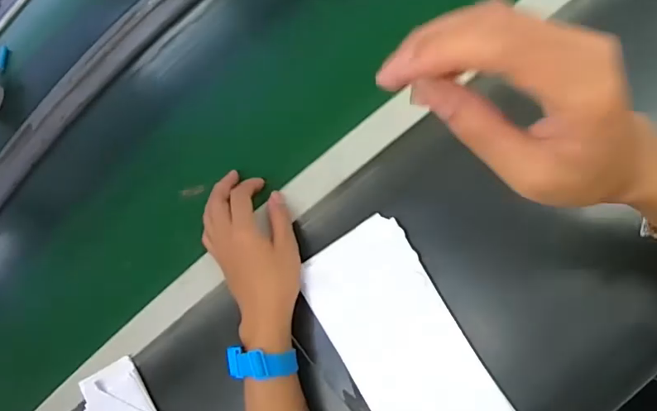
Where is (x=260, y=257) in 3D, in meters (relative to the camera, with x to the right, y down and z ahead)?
(-0.057, 0.043, 0.420)

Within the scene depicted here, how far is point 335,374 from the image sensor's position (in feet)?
1.42

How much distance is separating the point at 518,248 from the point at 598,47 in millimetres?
256

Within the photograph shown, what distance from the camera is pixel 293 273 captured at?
430 millimetres

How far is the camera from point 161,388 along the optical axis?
0.49 m

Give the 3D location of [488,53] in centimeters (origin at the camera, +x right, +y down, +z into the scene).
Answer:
(4.9, -4.7, 14.8)

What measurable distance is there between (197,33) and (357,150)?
28.6 cm

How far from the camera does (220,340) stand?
463 millimetres

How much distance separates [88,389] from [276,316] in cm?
29.4

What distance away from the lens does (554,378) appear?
36.5 centimetres

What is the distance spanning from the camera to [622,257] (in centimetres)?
35.4

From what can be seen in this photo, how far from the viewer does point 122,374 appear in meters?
0.50

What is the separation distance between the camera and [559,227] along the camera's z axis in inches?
14.64

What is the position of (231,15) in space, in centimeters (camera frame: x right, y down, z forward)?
(-12.5, -22.1, 58.0)

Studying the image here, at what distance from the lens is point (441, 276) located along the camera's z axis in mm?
409
